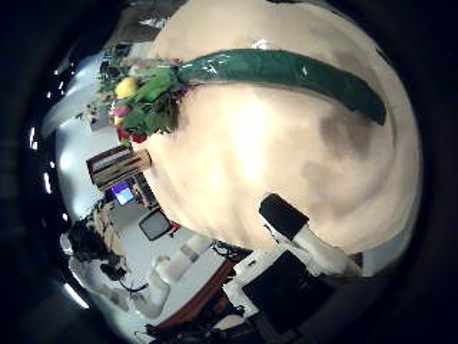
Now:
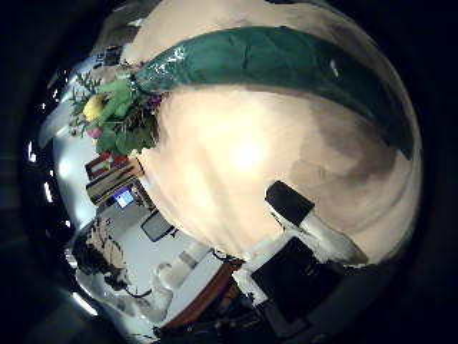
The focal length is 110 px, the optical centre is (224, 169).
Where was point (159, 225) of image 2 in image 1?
[158, 225]
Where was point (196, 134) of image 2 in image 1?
[217, 118]
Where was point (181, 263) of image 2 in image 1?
[181, 255]
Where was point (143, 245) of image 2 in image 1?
[140, 244]
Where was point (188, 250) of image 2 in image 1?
[189, 242]
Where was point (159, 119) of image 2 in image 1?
[181, 108]
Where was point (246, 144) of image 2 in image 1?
[256, 124]
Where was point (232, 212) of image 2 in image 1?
[241, 188]
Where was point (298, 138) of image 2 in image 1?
[292, 118]
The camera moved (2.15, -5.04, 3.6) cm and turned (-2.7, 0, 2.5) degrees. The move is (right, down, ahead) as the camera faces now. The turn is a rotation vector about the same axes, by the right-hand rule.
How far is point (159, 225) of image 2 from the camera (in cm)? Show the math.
Match in image 1: (158, 225)
Lens distortion: too large to triangulate
Estimated depth ≈ 163.4 cm
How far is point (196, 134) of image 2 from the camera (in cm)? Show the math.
Match in image 1: (217, 118)
Lens distortion: small
Without the rotation = (217, 118) rotated by (2.7, 0, -2.5) degrees = (214, 112)
Disparity in y = 112 - 134 = -22 px
Pixels from centre = 112 - 169 = -57 px
Depth = (focal length · move down - pixels from centre · move ahead) / disparity = (110 · (-5.04) - (-57) · 3.6) / (-22) = (-554.4 - (-205.2)) / (-22) = -349.2 / (-22) = 15.9 cm
